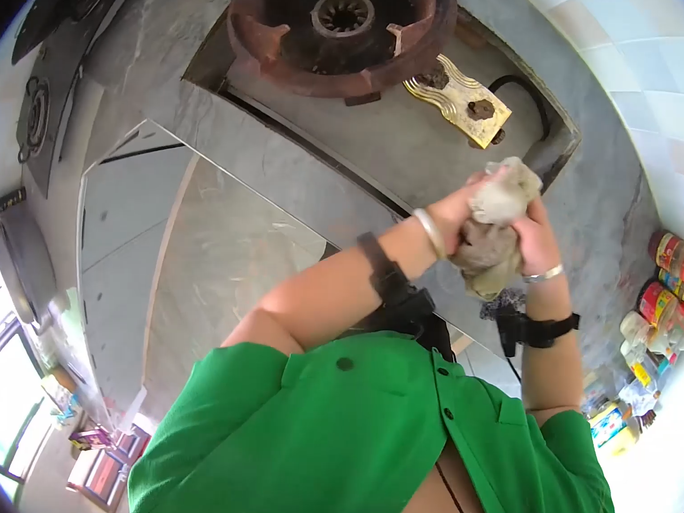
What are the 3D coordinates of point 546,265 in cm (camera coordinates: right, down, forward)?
(23.7, 1.0, 25.6)

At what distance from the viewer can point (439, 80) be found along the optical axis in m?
0.373

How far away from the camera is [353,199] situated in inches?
17.14

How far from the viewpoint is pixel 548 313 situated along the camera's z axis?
0.263m

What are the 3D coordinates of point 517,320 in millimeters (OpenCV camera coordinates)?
(222, 81, 292)

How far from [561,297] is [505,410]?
16.3 cm

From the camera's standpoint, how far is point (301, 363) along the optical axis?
0.197 meters

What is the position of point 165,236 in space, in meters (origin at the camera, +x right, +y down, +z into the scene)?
(-1.011, -0.114, 1.344)

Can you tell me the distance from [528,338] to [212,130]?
581 millimetres

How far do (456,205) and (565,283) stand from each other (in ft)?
0.561

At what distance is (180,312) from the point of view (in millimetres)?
1620

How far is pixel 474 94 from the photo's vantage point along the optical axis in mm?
377

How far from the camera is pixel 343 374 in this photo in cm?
19.4

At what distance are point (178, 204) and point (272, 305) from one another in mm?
1370

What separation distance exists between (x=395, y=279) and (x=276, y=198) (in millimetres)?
260

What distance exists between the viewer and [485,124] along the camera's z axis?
0.394 m

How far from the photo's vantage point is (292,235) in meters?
1.341
